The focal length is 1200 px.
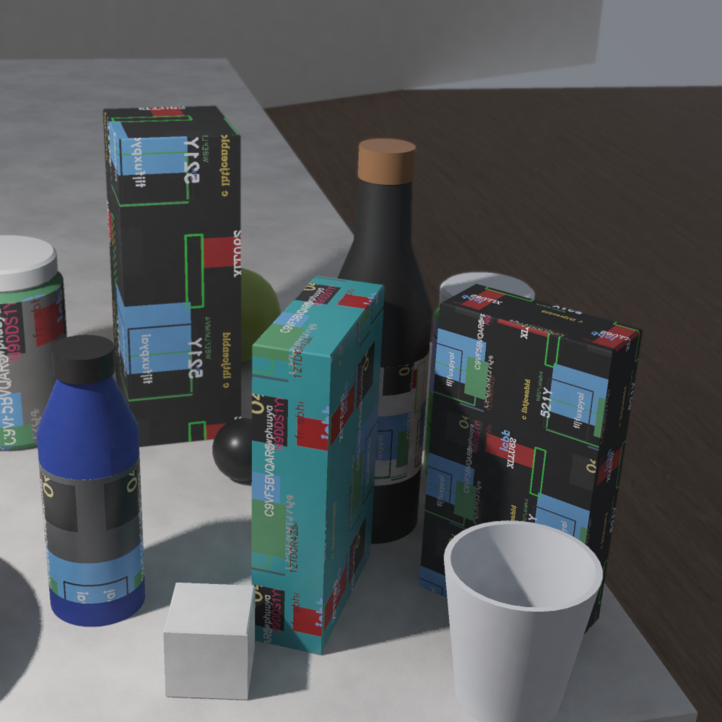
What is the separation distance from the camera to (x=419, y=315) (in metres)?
0.659

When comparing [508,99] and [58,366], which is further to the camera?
[508,99]

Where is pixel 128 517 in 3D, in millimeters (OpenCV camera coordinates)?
(-118, 79, 611)

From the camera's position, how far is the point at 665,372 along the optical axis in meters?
2.731

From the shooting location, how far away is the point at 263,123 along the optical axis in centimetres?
161.9

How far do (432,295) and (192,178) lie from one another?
2389 mm

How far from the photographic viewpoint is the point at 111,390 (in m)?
0.591

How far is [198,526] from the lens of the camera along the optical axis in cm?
71.7

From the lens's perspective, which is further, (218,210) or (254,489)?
(218,210)

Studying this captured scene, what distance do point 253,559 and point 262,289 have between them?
338 mm

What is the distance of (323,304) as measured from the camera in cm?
59.8

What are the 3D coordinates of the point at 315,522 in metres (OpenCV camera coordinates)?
(-0.022, 0.078, 0.581)

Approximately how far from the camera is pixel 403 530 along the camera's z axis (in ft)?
2.337

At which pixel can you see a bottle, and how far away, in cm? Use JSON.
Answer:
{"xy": [90, 488], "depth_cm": 59.1}

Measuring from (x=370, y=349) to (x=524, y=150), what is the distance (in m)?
3.987

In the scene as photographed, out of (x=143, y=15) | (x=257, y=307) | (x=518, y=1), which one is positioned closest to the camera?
(x=257, y=307)

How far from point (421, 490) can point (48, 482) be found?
0.258 meters

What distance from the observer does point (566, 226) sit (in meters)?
3.675
